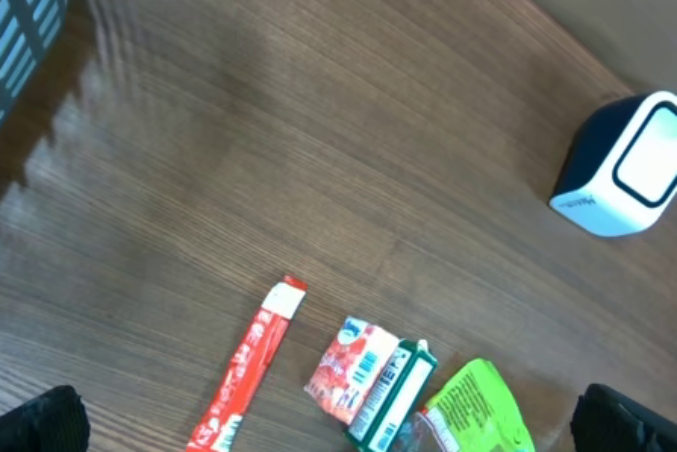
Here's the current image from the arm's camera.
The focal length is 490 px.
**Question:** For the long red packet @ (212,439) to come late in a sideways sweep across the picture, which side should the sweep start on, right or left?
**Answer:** Right.

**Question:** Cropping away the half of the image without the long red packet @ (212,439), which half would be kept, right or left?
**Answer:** Left.

